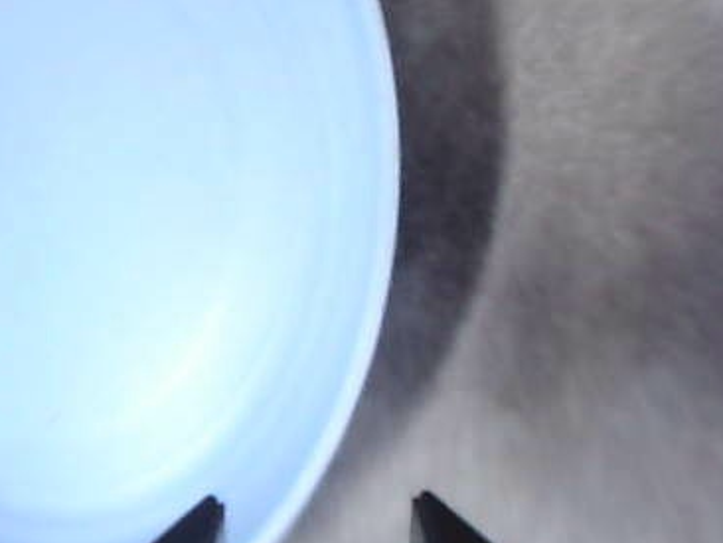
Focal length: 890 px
sensor-to-point at (362, 72) distance: 6 inches
the point at (243, 153) → the point at (560, 423) length: 3 inches
the point at (560, 423) depth estimate: 6 inches
depth of the point at (89, 403): 8 inches
the point at (569, 338) z-depth: 6 inches
measured depth of the point at (243, 153): 7 inches
depth at the point at (627, 113): 6 inches
